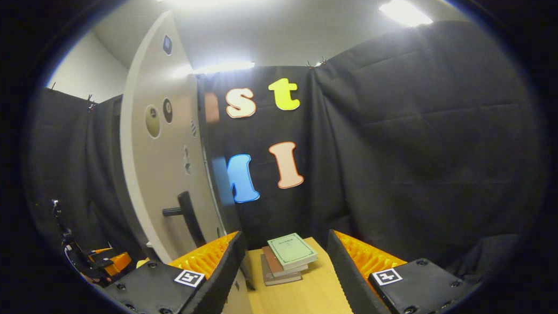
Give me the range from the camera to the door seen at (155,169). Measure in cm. 15.4
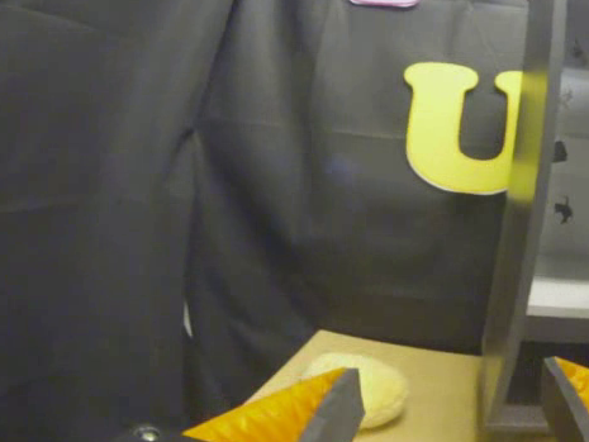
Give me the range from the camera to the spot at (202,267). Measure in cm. 108.7
